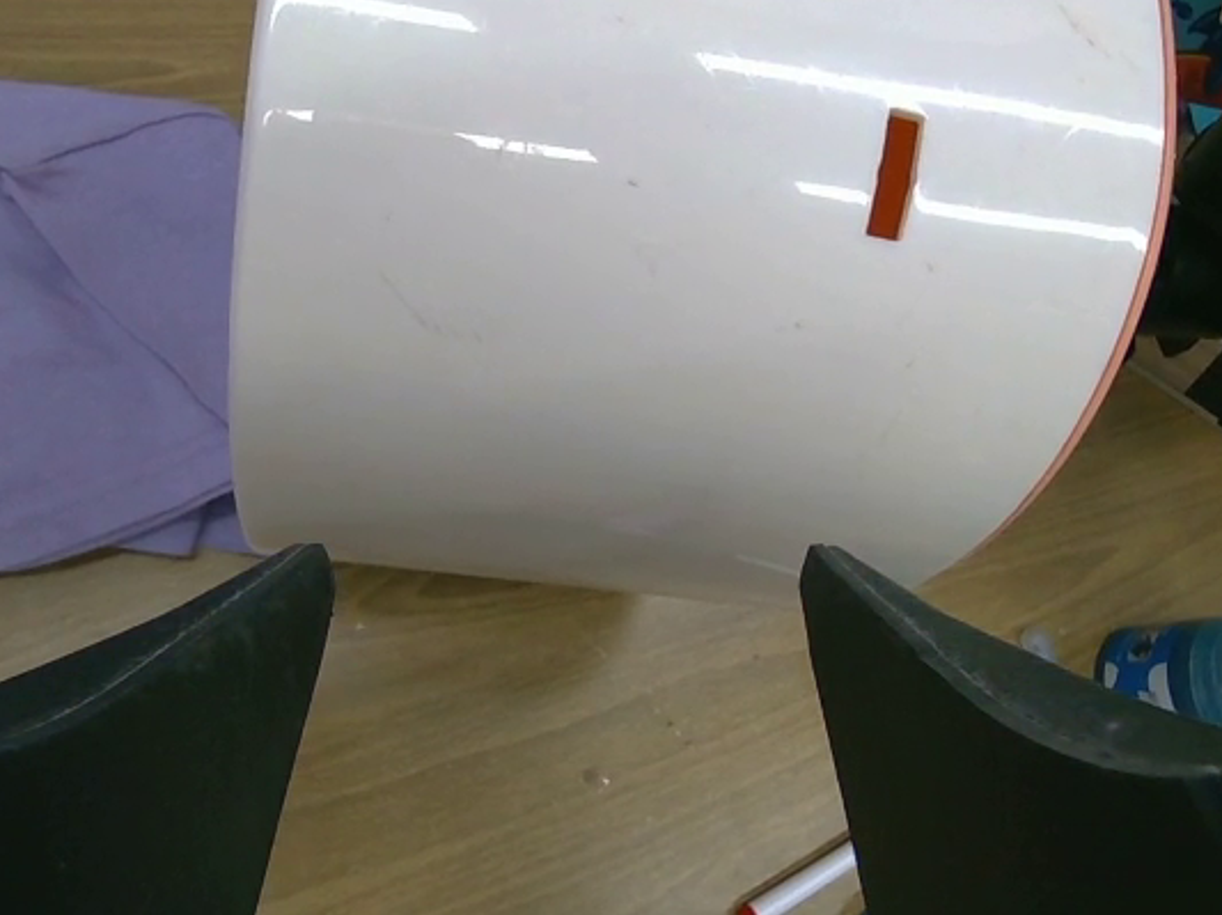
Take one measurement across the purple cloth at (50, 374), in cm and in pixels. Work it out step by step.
Actual span ≈ 16.7 cm
Edges: (46, 88), (54, 560)
Apparent span = sqrt((54 - 46)^2 + (560 - 88)^2) = 472 px
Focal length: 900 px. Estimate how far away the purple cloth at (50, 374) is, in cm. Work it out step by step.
Depth = focal length * actual span / apparent span = 900 * 16.7 / 472 = 31.8 cm
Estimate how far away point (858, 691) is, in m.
0.121
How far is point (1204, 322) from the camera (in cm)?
37.6
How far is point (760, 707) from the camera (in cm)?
38.6
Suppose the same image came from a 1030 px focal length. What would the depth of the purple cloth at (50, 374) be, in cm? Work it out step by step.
Depth = focal length * actual span / apparent span = 1030 * 16.7 / 472 = 36.4 cm
